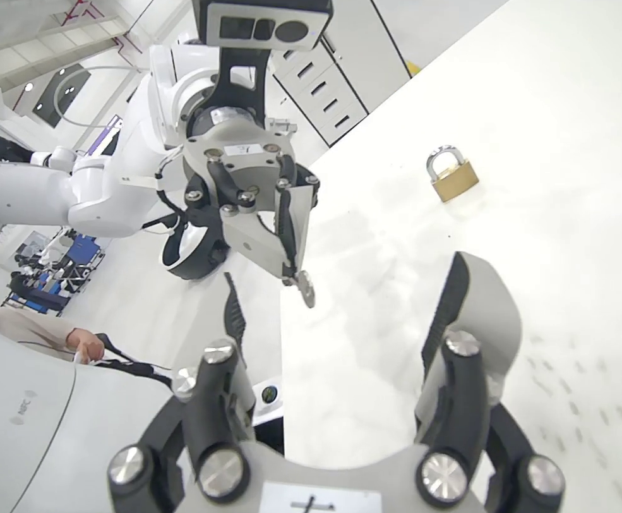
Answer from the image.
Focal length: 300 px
what depth is point x=306, y=388 at

Roughly 0.332 m from the viewpoint.

what depth is the padlock at x=451, y=177 at

Roughly 0.326 m from the viewpoint.

what depth is point x=321, y=23 at

Roughly 0.162 m from the viewpoint.

what depth is point x=254, y=501 at

Roughly 0.052 m from the viewpoint.

